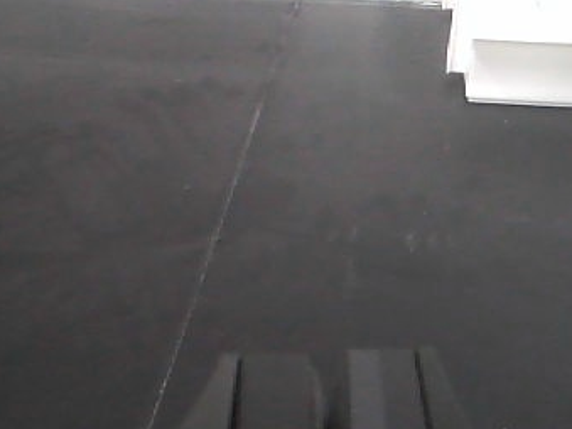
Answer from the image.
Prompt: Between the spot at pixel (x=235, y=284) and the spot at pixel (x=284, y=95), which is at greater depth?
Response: the spot at pixel (x=284, y=95)

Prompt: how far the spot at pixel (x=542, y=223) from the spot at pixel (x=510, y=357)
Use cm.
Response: ~10.8 centimetres

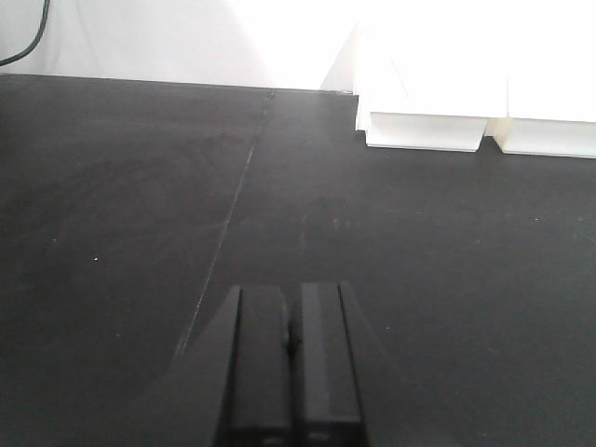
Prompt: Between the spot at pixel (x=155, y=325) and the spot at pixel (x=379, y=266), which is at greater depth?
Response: the spot at pixel (x=379, y=266)

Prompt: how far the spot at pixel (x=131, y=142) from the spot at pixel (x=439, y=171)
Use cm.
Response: ~35.4 centimetres

